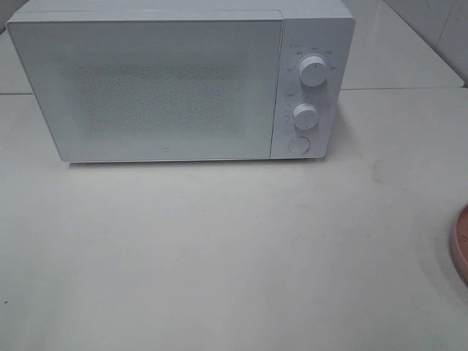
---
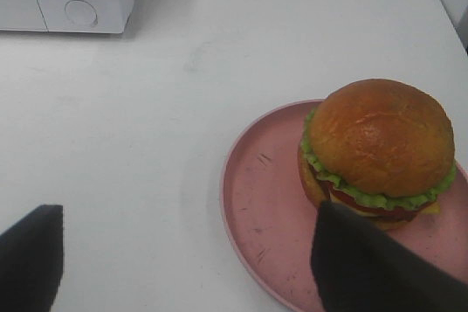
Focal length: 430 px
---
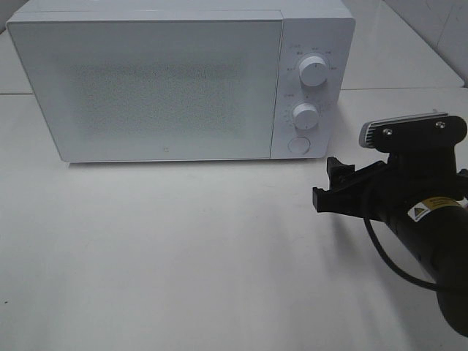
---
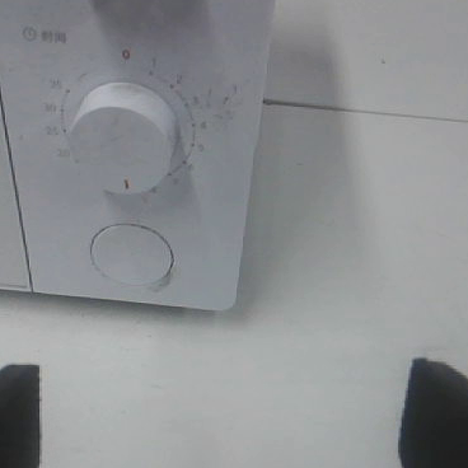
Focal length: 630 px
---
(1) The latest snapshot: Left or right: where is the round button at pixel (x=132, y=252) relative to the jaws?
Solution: left
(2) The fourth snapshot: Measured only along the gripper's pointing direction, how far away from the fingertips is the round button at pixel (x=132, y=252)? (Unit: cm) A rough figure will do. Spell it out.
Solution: fifteen centimetres
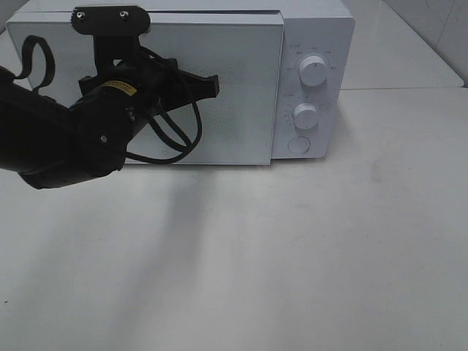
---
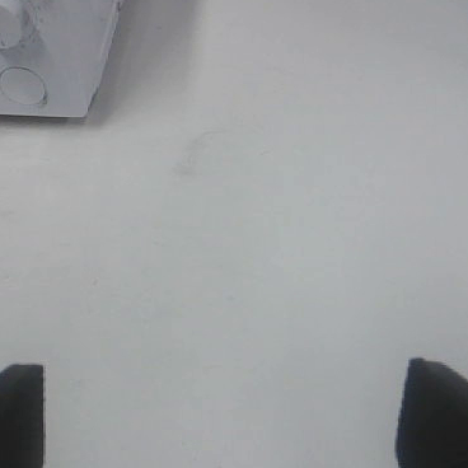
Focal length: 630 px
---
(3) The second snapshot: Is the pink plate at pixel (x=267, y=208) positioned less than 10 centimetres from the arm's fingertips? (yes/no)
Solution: no
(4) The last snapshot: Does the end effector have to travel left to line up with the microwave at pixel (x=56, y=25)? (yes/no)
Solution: yes
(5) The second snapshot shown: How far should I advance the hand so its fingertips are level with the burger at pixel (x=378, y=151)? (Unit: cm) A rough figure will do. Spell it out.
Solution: seventeen centimetres
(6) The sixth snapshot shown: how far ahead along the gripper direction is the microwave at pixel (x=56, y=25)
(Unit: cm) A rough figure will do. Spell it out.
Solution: thirty-eight centimetres
